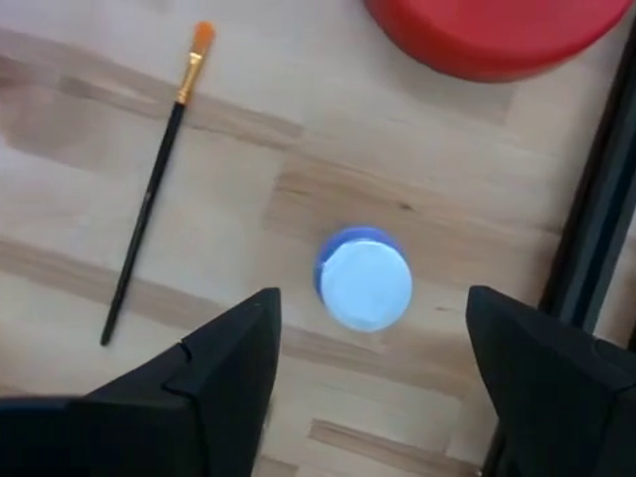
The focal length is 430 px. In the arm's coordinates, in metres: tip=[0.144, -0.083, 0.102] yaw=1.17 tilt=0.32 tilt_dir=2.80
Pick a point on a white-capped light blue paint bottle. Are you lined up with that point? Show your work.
White-capped light blue paint bottle: pixel (362, 273)
Going straight down, the gripper lands at: (380, 296)
Error right in the image: about -0.005 m
Error up in the image: about 0.007 m
Image right, in the arm's axes = (cos(yaw), sin(yaw)) = (cos(1.17), sin(1.17)) = (0.390, 0.921)
Image up, in the arm's axes = (-sin(yaw), cos(yaw)) = (-0.921, 0.390)
Move = error right * image right + error up * image up = -0.005 * (0.390, 0.921) + 0.007 * (-0.921, 0.390) = (-0.008, -0.002) m
Goal = tip + move = (0.144, -0.083) + (-0.008, -0.002) = (0.136, -0.085) m
Length of the move = sqrt((-0.008)^2 + (-0.002)^2) = 0.008 m
Lined up (within 0.02 m)? 0.008 < 0.02, so yes
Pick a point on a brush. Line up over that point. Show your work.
Brush: pixel (203, 39)
Going straight down, the gripper lands at: (380, 296)
Error right in the image: about -0.083 m
Error up in the image: about 0.111 m
Image right, in the arm's axes = (cos(yaw), sin(yaw)) = (cos(1.17), sin(1.17)) = (0.390, 0.921)
Image up, in the arm's axes = (-sin(yaw), cos(yaw)) = (-0.921, 0.390)
Move = error right * image right + error up * image up = -0.083 * (0.390, 0.921) + 0.111 * (-0.921, 0.390) = (-0.135, -0.033) m
Goal = tip + move = (0.144, -0.083) + (-0.135, -0.033) = (0.009, -0.116) m
Length of the move = sqrt((-0.135)^2 + (-0.033)^2) = 0.139 m
Lined up before moving (within 0.02 m)? 0.139 >= 0.02, so no
